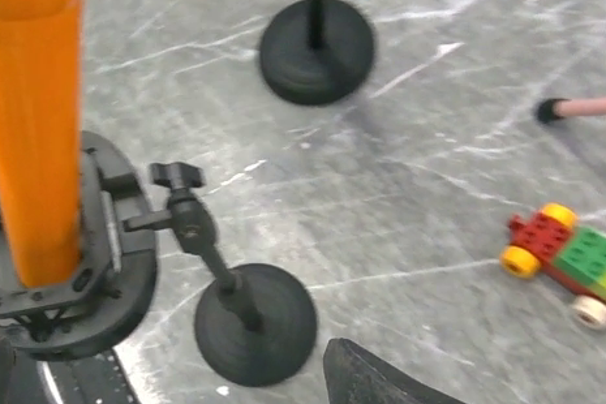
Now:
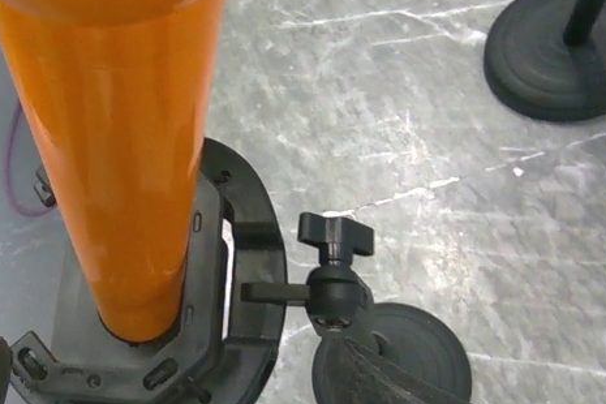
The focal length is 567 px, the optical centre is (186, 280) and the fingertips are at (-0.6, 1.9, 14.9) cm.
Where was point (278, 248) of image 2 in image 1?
[139, 193]
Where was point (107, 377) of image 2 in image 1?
[46, 291]
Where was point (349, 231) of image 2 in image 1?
[186, 169]
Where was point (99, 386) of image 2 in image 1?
[42, 298]
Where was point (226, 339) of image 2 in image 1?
[121, 255]
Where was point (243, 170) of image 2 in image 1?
[104, 143]
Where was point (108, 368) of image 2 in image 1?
[44, 288]
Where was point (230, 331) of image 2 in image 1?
[122, 251]
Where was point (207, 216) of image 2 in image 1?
[88, 175]
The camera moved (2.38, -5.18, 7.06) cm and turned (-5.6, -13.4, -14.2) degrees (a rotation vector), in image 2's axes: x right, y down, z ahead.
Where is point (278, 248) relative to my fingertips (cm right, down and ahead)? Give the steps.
In image 1: (139, 193)
Lens distortion: small
Corrected for the turn = (139, 193) rotated by (5.6, 13.4, 14.2) degrees = (302, 142)
Disparity in y = 142 - 248 = -106 px
Pixels from centre = 142 - 280 = -138 px
Depth = (focal length * move down - pixels from centre * move ahead) / disparity = (567 * (-5.18) - (-138) * 7.06) / (-106) = (-2937.06 - (-974.28)) / (-106) = -1962.78 / (-106) = 18.5 cm
Right of the camera = (x - centre x) * depth / focal length = (278 - 186) * 18.5 / 567 = 3.0 cm
Down from the camera = (y - centre y) * depth / focal length = (248 - 280) * 18.5 / 567 = -1.0 cm
Offset = (right, down, depth) - fingertips = (3.0, -1.0, 18.5) - (-0.6, 1.9, 14.9) = (3.6, -2.9, 3.6) cm
Between the fingers? no
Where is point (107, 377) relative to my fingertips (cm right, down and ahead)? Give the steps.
In image 1: (46, 291)
Lens distortion: small
Corrected for the turn = (46, 291) rotated by (5.6, 13.4, 14.2) degrees = (188, 219)
Disparity in y = 219 - 377 = -158 px
Pixels from centre = 219 - 280 = -61 px
Depth = (focal length * move down - pixels from centre * move ahead) / disparity = (567 * (-5.18) - (-61) * 7.06) / (-158) = (-2937.06 - (-430.66)) / (-158) = -2506.4 / (-158) = 15.9 cm
Right of the camera = (x - centre x) * depth / focal length = (107 - 186) * 15.9 / 567 = -2.2 cm
Down from the camera = (y - centre y) * depth / focal length = (377 - 280) * 15.9 / 567 = 2.7 cm
Offset = (right, down, depth) - fingertips = (-2.2, 2.7, 15.9) - (-0.6, 1.9, 14.9) = (-1.6, 0.8, 1.0) cm
Between the fingers? maybe
